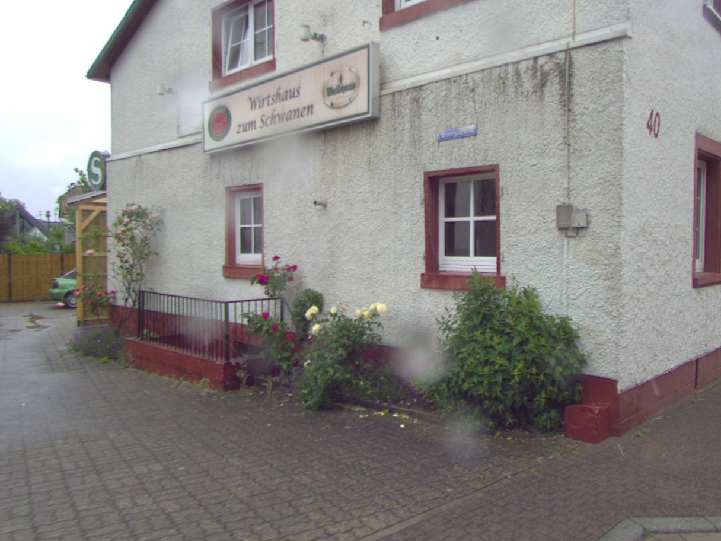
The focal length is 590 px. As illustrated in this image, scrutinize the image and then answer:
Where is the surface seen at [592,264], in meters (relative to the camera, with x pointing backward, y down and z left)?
(-5.07, -0.05, -1.98)

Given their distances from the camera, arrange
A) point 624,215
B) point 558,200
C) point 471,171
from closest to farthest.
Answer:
point 624,215
point 558,200
point 471,171

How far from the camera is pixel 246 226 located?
9.07 m

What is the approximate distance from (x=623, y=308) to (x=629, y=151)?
48.8 inches

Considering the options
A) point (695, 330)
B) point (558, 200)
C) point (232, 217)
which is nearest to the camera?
point (558, 200)

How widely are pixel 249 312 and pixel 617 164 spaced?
17.7 feet

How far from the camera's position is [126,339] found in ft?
34.4

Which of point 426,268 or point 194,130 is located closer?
point 426,268

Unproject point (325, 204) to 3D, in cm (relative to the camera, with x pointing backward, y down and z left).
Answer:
(-730, -79, 44)

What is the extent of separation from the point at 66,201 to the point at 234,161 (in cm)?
818

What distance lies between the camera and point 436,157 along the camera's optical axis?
240 inches

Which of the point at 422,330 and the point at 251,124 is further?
the point at 251,124

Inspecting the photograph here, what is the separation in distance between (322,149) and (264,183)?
1257 millimetres

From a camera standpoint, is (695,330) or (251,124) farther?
(251,124)

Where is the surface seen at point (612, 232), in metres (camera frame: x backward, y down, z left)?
(-4.94, -0.31, -2.09)

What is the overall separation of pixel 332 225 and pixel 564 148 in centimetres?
302

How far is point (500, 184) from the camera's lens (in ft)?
18.3

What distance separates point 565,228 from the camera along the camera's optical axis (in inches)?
206

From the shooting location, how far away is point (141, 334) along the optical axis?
29.6ft

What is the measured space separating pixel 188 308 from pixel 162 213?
1743mm

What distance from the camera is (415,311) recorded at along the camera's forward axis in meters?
6.40

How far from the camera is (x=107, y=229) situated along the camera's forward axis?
31.5 ft

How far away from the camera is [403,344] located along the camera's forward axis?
6525 millimetres
